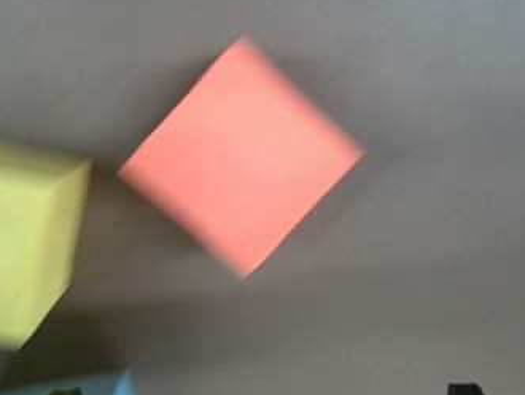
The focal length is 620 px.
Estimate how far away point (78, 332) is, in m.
0.282
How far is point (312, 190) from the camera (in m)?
0.228
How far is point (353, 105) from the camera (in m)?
0.284
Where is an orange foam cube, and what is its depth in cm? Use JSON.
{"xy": [242, 155], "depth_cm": 22.3}
